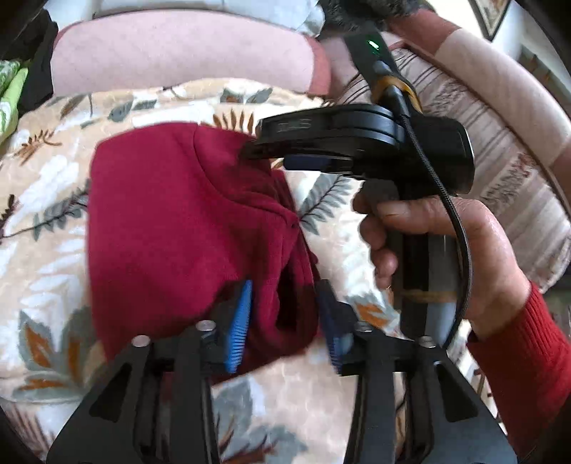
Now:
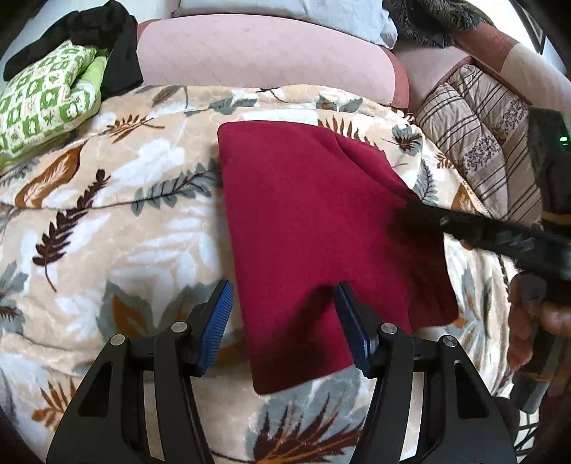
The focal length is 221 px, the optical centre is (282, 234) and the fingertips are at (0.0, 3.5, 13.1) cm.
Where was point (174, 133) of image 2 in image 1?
[70, 148]
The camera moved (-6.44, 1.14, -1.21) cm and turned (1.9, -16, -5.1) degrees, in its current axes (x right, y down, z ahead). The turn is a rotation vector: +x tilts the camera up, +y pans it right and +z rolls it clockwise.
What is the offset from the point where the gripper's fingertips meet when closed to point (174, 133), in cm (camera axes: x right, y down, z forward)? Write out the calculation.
Match in image 1: (70, 148)
Lens distortion: too large to triangulate
Depth by eye ≈ 26.0 cm
Right of the camera ≈ -15.3 cm
Down from the camera ≈ -14.3 cm
Offset = (right, down, depth) - fingertips = (-15.3, -14.3, 26.0) - (0.0, 3.5, 13.1) = (-15.3, -17.8, 12.9) cm
Between the fingers? no
